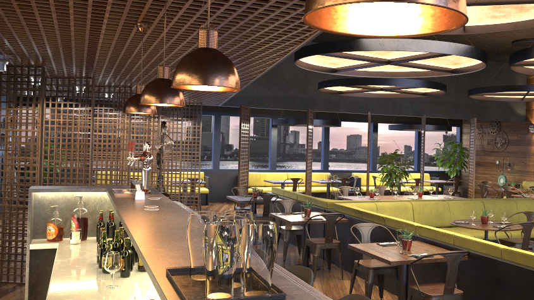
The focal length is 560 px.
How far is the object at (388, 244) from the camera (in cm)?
612.2
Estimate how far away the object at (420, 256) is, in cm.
552.5
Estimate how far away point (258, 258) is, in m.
1.57
